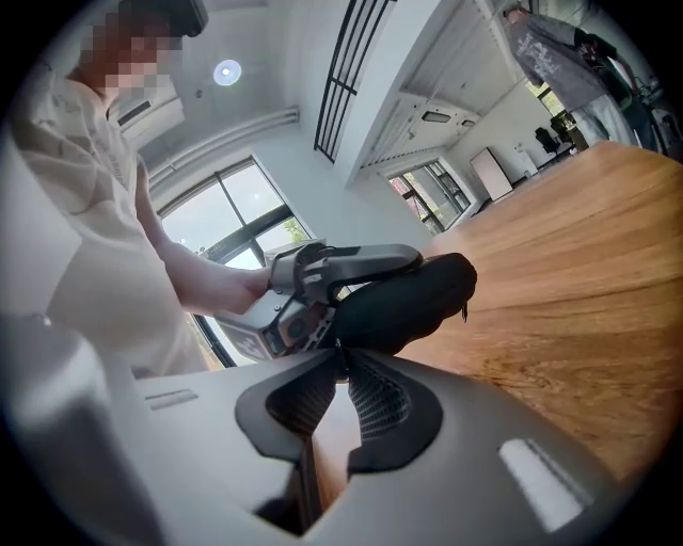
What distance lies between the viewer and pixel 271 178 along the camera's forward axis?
270.8 cm

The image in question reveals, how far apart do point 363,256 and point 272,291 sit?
83mm

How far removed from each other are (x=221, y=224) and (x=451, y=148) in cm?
692.8

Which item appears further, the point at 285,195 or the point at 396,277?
the point at 285,195

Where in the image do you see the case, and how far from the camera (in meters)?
(417, 293), 0.098 meters

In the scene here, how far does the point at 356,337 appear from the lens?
10.2cm

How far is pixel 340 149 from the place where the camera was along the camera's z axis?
95.59 inches

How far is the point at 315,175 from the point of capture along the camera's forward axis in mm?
2887

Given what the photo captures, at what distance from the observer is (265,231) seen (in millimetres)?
2817

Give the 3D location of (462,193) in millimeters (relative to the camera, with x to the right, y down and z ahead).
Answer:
(3842, -2504, 4224)

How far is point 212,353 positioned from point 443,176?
724.2cm

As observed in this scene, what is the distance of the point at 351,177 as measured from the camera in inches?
110.34

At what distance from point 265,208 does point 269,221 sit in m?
0.299

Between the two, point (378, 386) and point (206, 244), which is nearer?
point (378, 386)

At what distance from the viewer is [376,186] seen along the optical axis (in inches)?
124.24

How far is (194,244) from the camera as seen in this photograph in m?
2.378

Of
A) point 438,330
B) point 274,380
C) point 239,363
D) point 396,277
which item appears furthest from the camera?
point 239,363

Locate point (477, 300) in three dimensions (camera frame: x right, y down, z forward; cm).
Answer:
(21.6, 4.8, 21.4)
